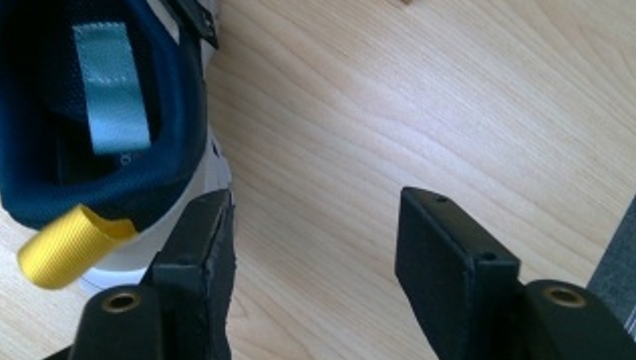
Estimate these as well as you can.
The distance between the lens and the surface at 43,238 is 97 millimeters.
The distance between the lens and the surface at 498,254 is 75 millimeters.
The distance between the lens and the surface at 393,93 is 240 millimeters.
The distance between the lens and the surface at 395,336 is 220 millimeters.
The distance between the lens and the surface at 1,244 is 197 millimeters.
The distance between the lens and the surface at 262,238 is 218 millimeters.
